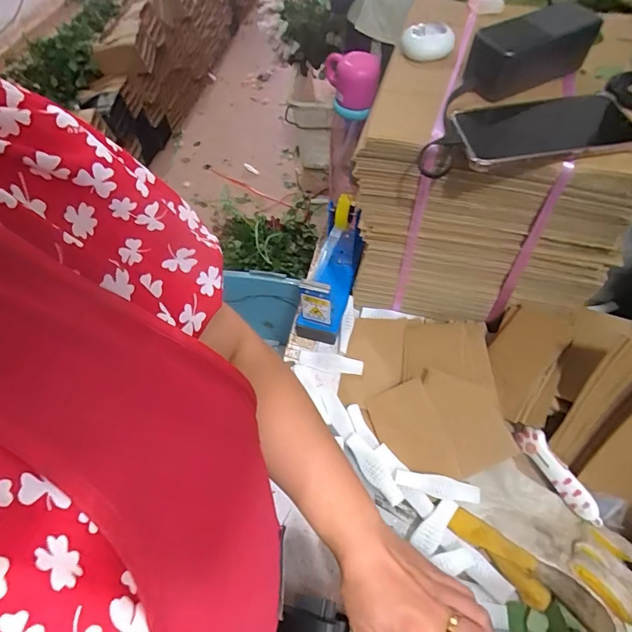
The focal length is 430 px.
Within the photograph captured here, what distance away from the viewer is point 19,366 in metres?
0.157

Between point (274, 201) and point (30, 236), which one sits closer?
point (30, 236)

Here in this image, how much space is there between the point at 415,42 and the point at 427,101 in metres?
0.103

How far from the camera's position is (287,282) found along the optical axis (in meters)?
1.390

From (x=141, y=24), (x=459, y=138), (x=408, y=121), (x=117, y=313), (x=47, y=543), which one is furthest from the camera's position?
(x=141, y=24)

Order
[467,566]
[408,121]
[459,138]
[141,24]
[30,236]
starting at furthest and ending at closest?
[141,24]
[408,121]
[467,566]
[459,138]
[30,236]

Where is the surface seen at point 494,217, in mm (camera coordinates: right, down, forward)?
(201, -112, 483)

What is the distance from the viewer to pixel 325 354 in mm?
627

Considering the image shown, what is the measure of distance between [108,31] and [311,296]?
2274 millimetres

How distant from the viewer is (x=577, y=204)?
437 millimetres

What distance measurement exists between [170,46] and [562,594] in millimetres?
2848

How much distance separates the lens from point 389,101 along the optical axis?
0.538 m

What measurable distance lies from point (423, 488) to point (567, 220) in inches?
13.10

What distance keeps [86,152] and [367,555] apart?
0.346 metres

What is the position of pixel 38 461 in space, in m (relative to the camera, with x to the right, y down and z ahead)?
(-0.098, 0.052, 0.151)

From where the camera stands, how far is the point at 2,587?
0.430ft

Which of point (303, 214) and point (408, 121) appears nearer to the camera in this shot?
point (408, 121)

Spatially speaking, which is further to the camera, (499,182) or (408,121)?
(408,121)

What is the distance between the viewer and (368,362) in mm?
614

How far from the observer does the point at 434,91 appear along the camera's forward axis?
51.8 cm

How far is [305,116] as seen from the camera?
8.281 ft

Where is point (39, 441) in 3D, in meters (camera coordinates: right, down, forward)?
(-0.099, 0.045, 0.153)

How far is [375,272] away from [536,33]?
322mm
